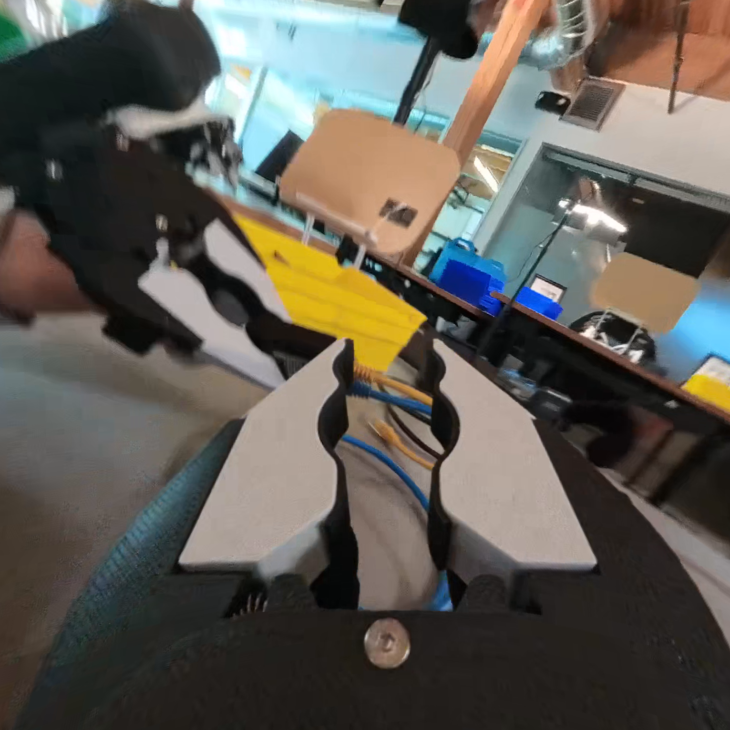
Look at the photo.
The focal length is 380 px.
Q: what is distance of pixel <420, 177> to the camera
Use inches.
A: 28.9
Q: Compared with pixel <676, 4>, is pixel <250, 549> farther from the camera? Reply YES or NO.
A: NO
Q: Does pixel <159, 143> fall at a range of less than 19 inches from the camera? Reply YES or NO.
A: NO
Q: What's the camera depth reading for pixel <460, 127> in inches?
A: 115.2
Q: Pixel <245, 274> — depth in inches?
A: 9.4
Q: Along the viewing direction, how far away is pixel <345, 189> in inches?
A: 30.7
